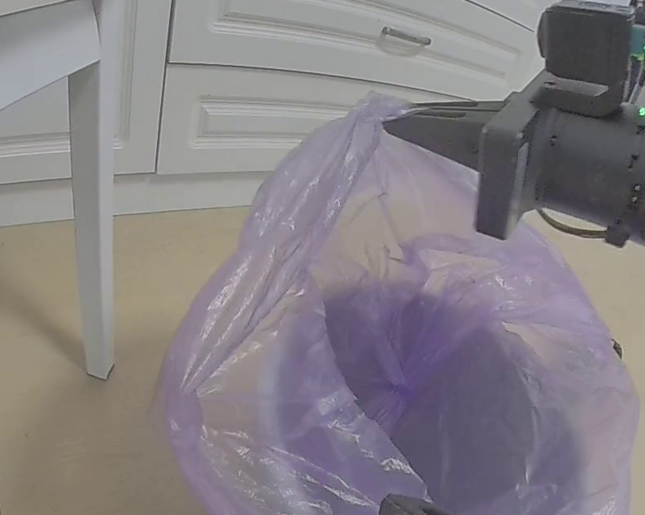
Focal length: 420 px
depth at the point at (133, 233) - 630 mm
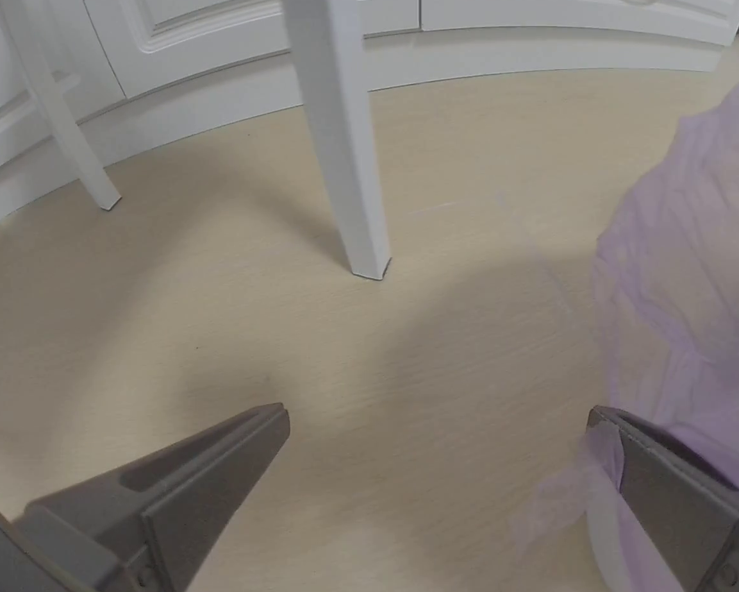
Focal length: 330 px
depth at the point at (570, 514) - 157 mm
